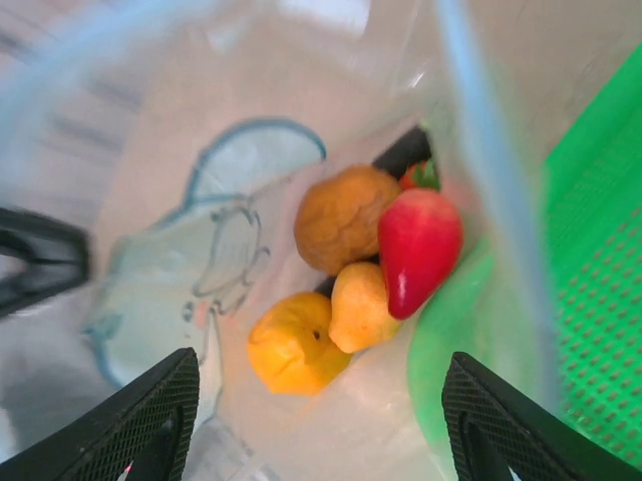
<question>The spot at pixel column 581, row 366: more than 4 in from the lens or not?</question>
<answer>Yes</answer>
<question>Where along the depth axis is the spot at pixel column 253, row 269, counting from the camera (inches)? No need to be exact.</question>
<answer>16 in</answer>
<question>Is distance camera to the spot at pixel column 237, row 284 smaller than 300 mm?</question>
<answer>No</answer>
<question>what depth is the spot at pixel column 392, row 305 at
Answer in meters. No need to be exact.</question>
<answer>0.23 m</answer>
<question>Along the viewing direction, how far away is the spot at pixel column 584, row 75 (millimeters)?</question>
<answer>285 mm</answer>
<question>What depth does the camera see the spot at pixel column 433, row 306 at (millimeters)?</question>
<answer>228 mm</answer>
